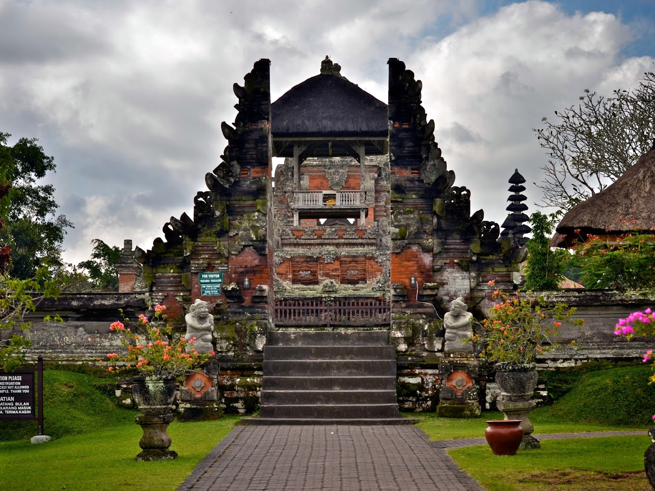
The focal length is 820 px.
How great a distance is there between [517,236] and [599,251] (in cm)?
1740

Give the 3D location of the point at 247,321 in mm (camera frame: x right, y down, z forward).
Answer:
(-1677, 1584, 17189)

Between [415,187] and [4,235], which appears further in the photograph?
[4,235]

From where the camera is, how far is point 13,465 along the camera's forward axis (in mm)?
10744

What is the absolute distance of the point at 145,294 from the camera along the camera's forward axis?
696 inches

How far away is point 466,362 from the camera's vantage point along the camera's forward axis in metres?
15.3

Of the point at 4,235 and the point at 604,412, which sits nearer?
the point at 604,412

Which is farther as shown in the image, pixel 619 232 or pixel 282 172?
pixel 282 172

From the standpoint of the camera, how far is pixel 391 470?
987 cm

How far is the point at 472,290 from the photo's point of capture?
17372 mm

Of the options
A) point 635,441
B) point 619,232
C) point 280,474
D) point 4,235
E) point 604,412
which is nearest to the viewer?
point 280,474

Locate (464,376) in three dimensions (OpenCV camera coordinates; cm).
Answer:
(255, 244, 1530)

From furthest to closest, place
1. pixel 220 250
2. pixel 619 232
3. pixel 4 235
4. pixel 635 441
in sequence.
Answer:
1. pixel 4 235
2. pixel 619 232
3. pixel 220 250
4. pixel 635 441

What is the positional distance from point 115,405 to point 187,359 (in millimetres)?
5026

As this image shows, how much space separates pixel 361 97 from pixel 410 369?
17.9 m

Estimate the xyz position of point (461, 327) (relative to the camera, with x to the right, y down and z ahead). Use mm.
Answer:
(2602, 1582, 15938)

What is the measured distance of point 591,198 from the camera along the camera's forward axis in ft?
77.8

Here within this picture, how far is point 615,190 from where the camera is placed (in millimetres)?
23293

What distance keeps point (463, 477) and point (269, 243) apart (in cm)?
960

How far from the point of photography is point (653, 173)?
76.7 feet

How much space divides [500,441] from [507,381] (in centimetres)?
110

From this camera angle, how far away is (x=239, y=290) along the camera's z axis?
17.4 m

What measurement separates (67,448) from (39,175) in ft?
91.7
